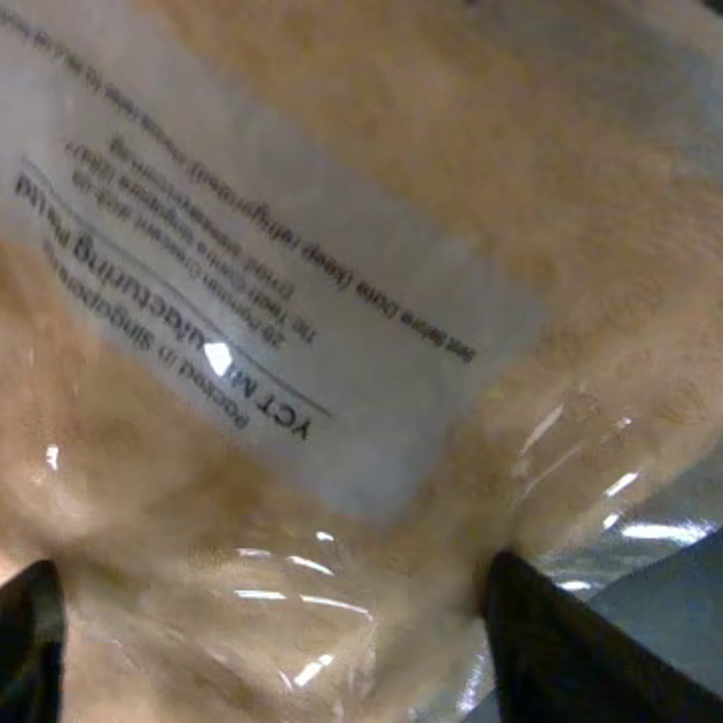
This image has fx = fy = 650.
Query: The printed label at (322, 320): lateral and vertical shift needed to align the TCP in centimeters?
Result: Right by 0.5 cm and up by 4.5 cm
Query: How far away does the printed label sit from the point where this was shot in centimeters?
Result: 7.1 cm
